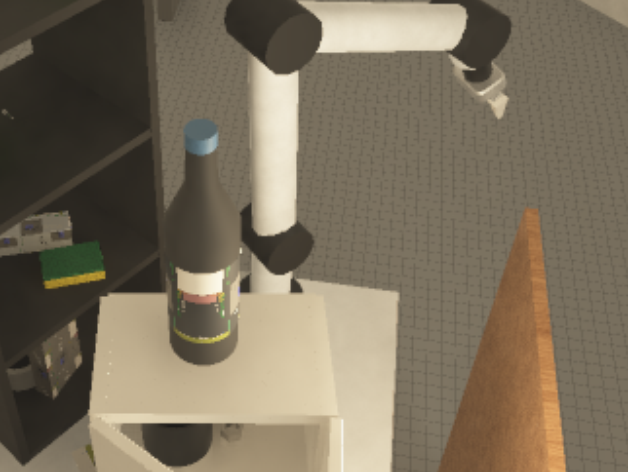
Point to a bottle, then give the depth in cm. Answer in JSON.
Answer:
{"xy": [201, 256], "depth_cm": 86.3}

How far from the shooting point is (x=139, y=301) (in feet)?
3.421

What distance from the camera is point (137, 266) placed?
4.550ft

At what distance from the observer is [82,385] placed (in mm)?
1517

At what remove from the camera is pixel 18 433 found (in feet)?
4.461

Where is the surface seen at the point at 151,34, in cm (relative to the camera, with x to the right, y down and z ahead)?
(-20.5, -25.6, 113.2)

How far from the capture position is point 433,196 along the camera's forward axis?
9.456 ft

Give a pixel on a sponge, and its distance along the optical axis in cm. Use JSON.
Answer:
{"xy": [71, 264], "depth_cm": 134.3}

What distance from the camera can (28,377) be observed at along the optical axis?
1.479m

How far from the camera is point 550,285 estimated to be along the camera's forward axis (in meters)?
2.666

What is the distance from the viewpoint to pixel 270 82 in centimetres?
126.9
